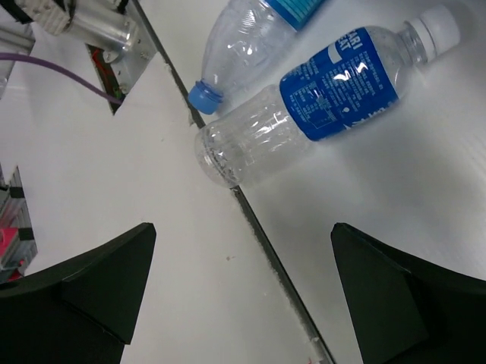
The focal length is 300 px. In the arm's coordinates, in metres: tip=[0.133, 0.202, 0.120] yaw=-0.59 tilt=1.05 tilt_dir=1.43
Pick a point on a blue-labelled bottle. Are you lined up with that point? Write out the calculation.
Blue-labelled bottle: pixel (357, 77)
Spot straight below the gripper: (338, 216)
Gap right in the picture: about 0.036 m
Gap up in the picture: about 0.094 m
Picture right, in the arm's axes = (cos(yaw), sin(yaw)) = (cos(-0.59), sin(-0.59)) = (0.831, -0.556)
Picture up, in the arm's axes = (-sin(yaw), cos(yaw)) = (0.556, 0.831)
Move = gap right * picture right + gap up * picture up = 0.036 * (0.831, -0.556) + 0.094 * (0.556, 0.831) = (0.082, 0.058) m
Target = tip + move = (0.133, 0.202) + (0.082, 0.058) = (0.215, 0.260) m
Length of the move = sqrt(0.082^2 + 0.058^2) = 0.100 m
Lined up (within 0.02 m)? 0.100 >= 0.02, so no
